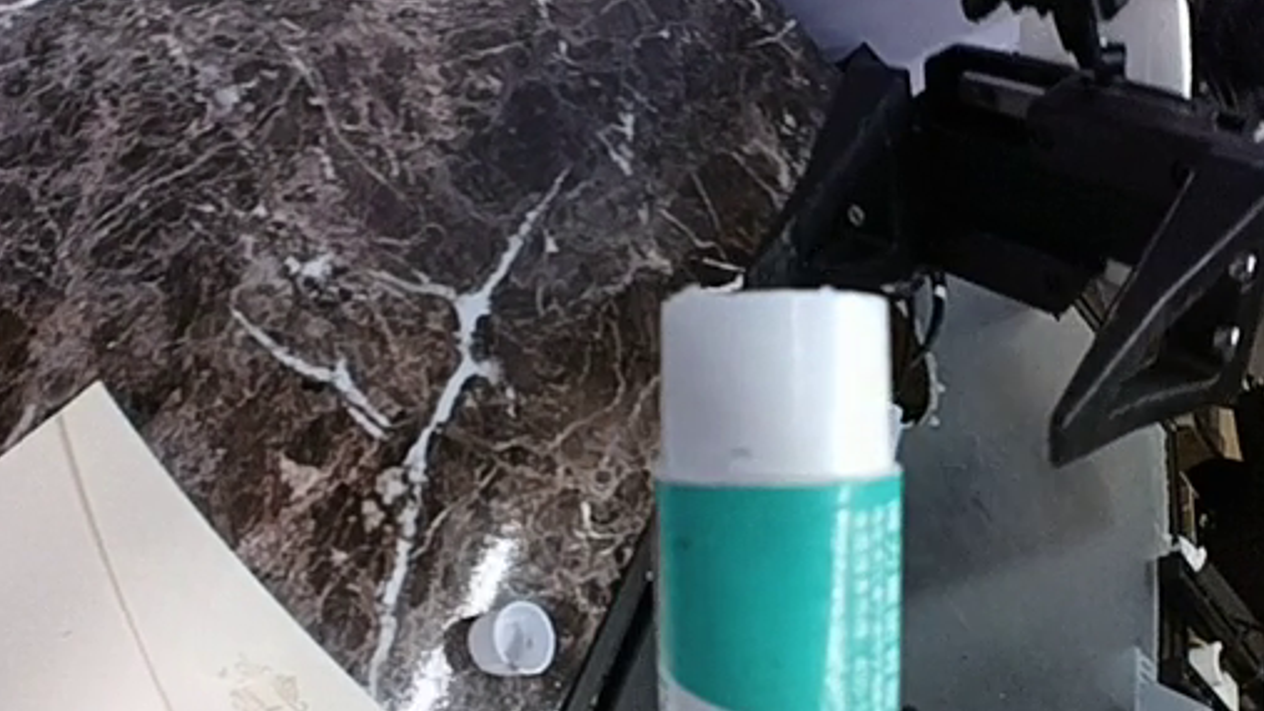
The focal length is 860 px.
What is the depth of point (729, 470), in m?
0.070
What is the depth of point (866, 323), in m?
0.075
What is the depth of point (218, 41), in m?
0.290
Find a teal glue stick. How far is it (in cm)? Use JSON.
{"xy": [776, 465], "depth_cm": 6.9}
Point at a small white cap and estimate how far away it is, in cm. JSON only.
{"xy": [512, 639], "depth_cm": 26.1}
